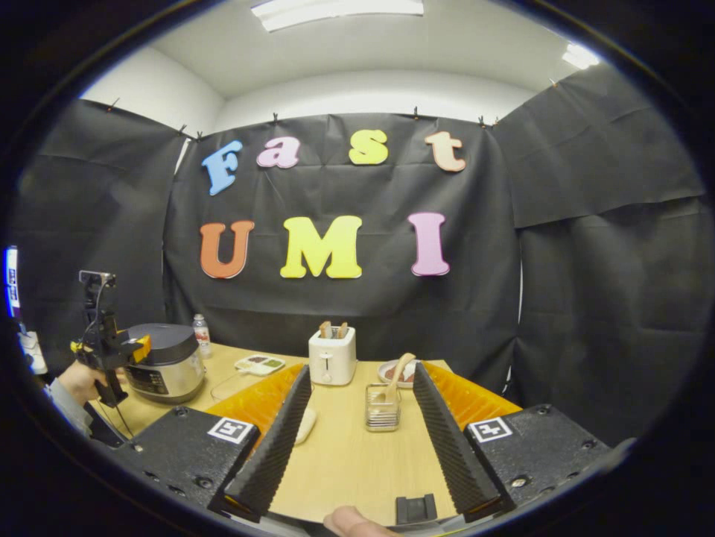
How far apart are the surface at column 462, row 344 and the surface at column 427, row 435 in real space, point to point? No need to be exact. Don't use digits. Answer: sixty-five centimetres
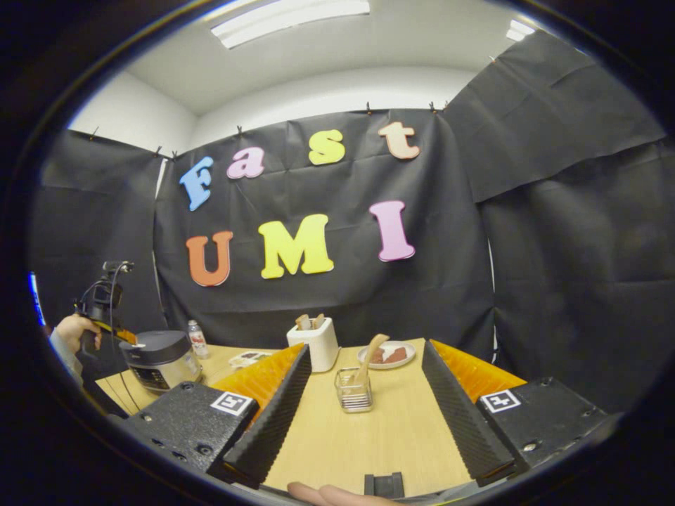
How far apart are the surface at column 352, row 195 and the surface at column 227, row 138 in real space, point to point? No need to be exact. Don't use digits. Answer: ninety centimetres
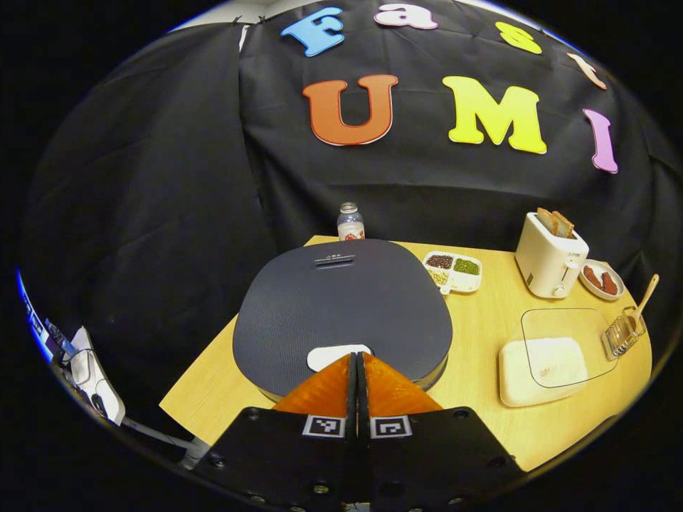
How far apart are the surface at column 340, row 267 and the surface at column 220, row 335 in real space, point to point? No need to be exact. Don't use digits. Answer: thirty-nine centimetres
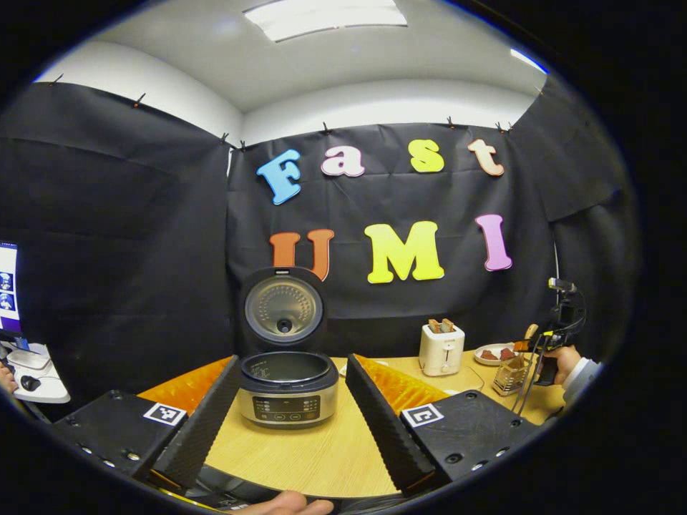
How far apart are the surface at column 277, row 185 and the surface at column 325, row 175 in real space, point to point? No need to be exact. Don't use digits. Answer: twenty-seven centimetres
